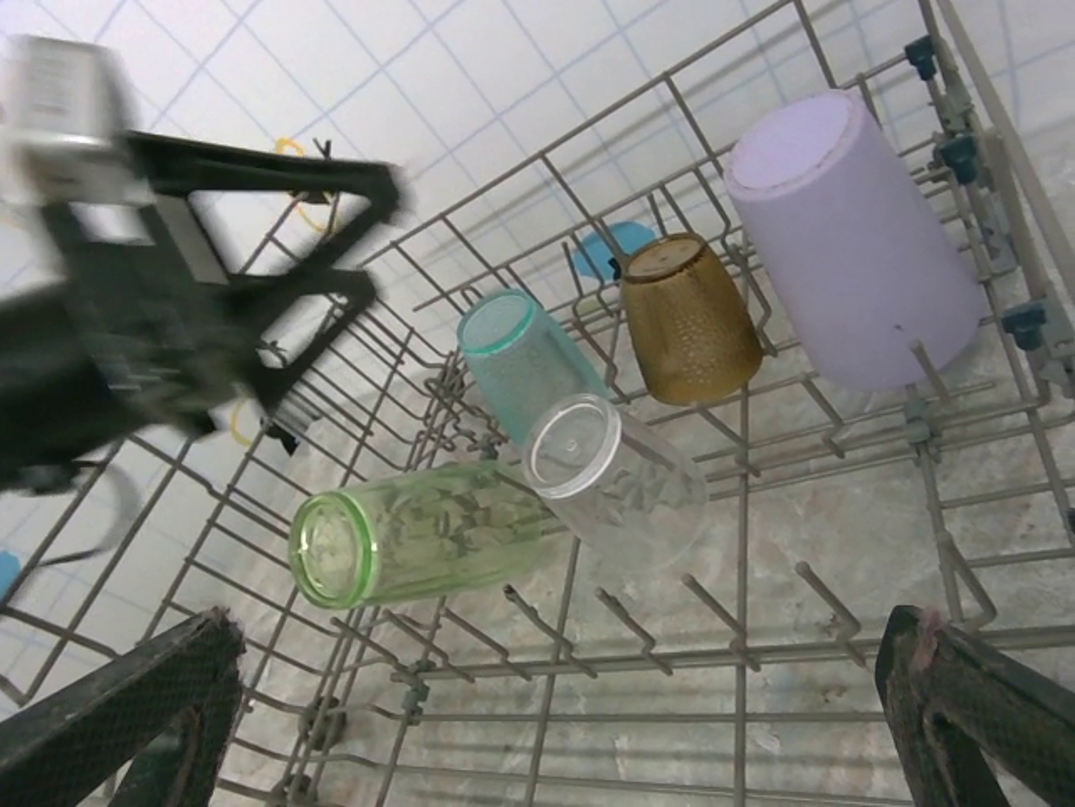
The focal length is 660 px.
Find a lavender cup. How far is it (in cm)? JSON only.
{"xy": [857, 236], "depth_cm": 26.7}
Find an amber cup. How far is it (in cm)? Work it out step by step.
Pixel: (689, 318)
Endpoints: (652, 243), (719, 401)
Apparent size = √((719 - 652)² + (401 - 243)²) = 172 px
Actual size ≈ 9.8 cm
Distance from the camera = focal length · actual size / apparent size = 660 · 9.8 / 172 = 37.6 cm
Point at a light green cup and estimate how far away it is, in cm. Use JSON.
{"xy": [422, 535], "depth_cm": 35.7}
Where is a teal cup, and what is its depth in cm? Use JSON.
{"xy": [529, 360], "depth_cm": 39.9}
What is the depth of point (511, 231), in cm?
63.7
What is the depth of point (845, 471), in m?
0.356
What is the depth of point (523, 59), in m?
0.506
